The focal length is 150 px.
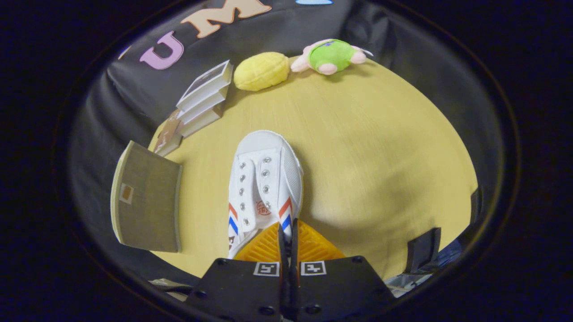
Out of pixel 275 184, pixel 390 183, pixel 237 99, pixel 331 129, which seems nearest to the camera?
pixel 275 184

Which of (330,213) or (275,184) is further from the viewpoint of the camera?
(330,213)

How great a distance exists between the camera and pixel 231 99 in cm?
40.5

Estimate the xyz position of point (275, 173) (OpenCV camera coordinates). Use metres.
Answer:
(-0.015, 0.008, 0.148)

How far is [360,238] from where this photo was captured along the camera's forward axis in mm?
156

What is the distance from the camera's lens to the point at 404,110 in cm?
20.6

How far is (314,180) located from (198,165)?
0.279 m

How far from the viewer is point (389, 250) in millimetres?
131

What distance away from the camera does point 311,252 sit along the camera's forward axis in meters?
0.088

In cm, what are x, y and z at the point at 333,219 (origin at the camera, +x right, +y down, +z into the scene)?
(5.9, 8.2, 17.9)

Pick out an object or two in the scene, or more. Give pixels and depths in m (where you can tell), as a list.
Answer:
- stacked books [203,100]: 0.313 m
- white shoe [264,179]: 0.149 m
- plush toys [331,56]

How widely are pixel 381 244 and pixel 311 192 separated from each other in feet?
0.449

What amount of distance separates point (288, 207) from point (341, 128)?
181 mm

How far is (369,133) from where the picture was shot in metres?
0.213

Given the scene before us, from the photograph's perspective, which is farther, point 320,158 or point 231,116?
point 231,116

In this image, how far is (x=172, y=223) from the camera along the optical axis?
0.248 meters

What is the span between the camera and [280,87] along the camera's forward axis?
0.346m

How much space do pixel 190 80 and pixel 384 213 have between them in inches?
40.23
